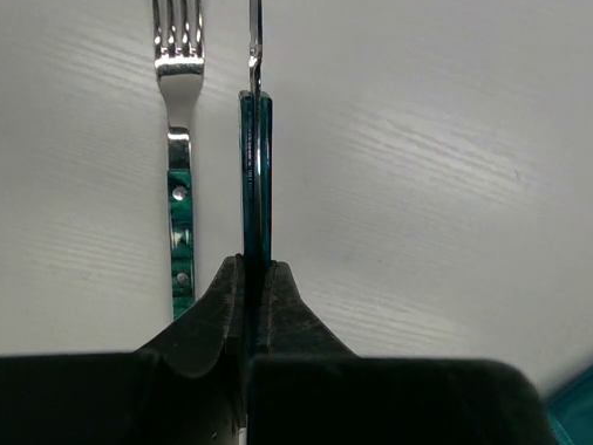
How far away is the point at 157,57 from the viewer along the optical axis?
22.5cm

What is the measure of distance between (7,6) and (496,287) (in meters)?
0.304

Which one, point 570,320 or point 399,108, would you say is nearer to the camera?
point 399,108

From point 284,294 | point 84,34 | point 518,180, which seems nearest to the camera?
point 284,294

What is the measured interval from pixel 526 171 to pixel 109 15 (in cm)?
23.9

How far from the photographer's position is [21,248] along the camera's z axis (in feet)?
0.788

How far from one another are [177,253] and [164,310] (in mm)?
39

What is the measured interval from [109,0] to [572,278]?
0.303 meters

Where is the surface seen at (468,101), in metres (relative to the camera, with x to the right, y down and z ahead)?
(0.093, -0.066, 0.252)

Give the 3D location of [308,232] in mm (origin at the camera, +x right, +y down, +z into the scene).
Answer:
(7, 6, 257)

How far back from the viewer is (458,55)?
24.6cm

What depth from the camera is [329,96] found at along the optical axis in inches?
9.55

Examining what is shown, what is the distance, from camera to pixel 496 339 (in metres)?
0.287

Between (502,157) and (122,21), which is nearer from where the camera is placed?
(122,21)

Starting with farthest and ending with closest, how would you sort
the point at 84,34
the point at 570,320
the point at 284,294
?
the point at 570,320 → the point at 84,34 → the point at 284,294

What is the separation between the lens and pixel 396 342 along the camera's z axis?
279 mm

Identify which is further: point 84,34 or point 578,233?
point 578,233

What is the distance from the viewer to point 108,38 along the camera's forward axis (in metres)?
0.223

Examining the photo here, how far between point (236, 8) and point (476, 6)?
4.94 inches

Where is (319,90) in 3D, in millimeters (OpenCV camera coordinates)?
(12, -69, 241)

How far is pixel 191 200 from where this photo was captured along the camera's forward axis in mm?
240

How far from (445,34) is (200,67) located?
0.129 meters

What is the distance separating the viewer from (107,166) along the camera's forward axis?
236 millimetres
